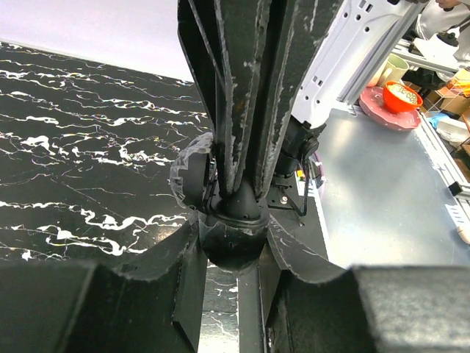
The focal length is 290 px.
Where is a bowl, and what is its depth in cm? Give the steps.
Position in the image: (400, 98)
Edge pixels: (383, 93), (420, 106)
Span in the image = sqrt((420 - 383)^2 + (106 - 93)^2) = 39 px
True span: about 10.4 cm
Depth = focal length * true span / span in the image = 290 * 10.4 / 39 = 77.3 cm
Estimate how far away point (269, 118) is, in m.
0.090
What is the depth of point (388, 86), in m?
0.807
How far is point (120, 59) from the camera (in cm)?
67.3
